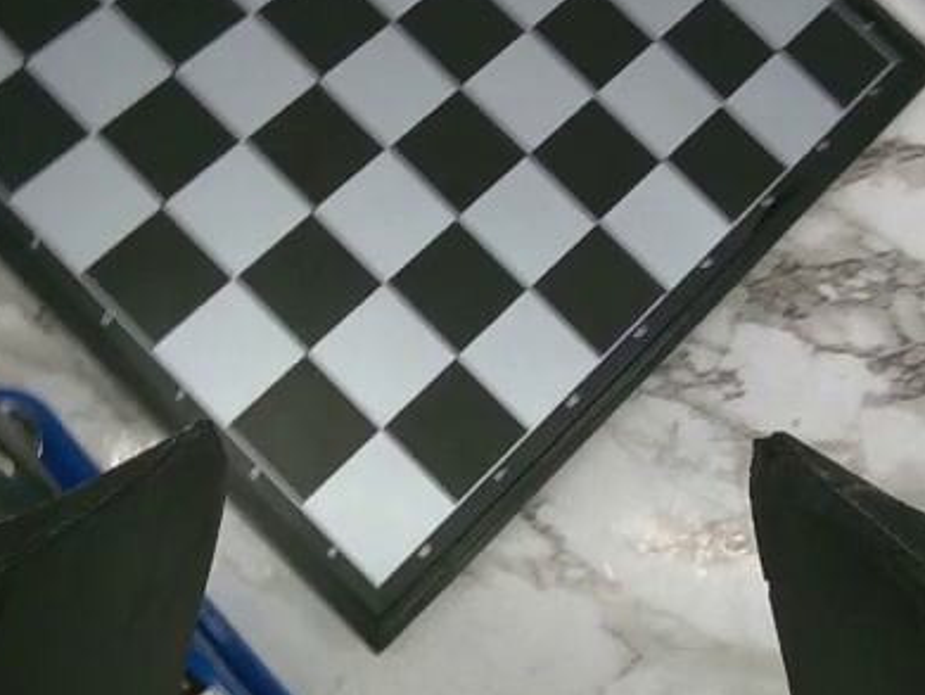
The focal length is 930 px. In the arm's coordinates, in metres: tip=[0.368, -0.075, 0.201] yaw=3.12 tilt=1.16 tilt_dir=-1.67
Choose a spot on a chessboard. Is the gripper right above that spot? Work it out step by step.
Chessboard: pixel (383, 93)
Going straight down, the gripper lands at: (422, 529)
Error right in the image ≈ -0.018 m
Error up in the image ≈ 0.154 m
Image right, in the arm's axes = (cos(yaw), sin(yaw)) = (cos(3.12), sin(3.12)) = (-1.000, 0.022)
Image up, in the arm's axes = (-sin(yaw), cos(yaw)) = (-0.022, -1.000)
Move = error right × image right + error up × image up = -0.018 × (-1.000, 0.022) + 0.154 × (-0.022, -1.000) = (0.015, -0.154) m
New position = tip + move = (0.368, -0.075) + (0.015, -0.154) = (0.383, -0.229) m
Length of the move = √(0.015² + (-0.154)²) = 0.155 m
Lined up (within 0.02 m)? 0.155 ≥ 0.02, so no
